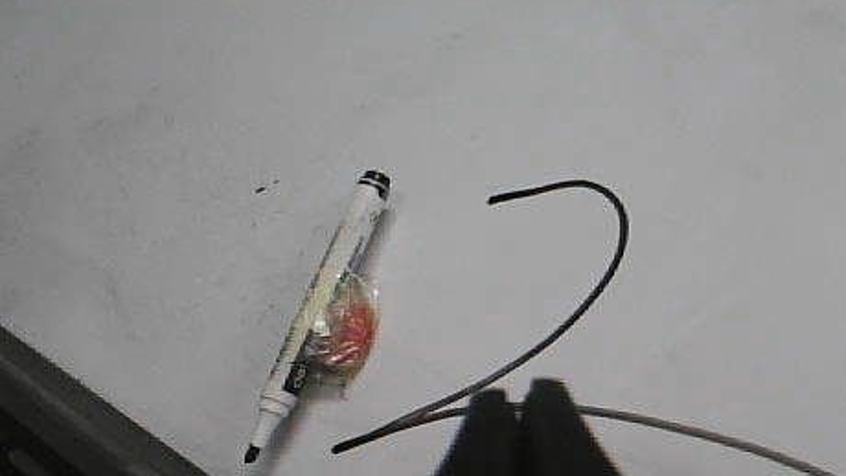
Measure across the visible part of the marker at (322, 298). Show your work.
True size ≈ 13.6 cm
Opposite edges: (248, 461), (380, 174)
Size in pixels = √((380 - 248)² + (461 - 174)²) = 316 px
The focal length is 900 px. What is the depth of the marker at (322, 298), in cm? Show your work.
Depth = focal length · true size / size in pixels = 900 · 13.6 / 316 = 38.7 cm
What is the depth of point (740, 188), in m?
0.365
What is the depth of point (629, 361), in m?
0.348
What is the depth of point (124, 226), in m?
0.498
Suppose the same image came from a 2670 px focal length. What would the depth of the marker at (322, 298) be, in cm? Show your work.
Depth = focal length · true size / size in pixels = 2670 · 13.6 / 316 = 114.9 cm
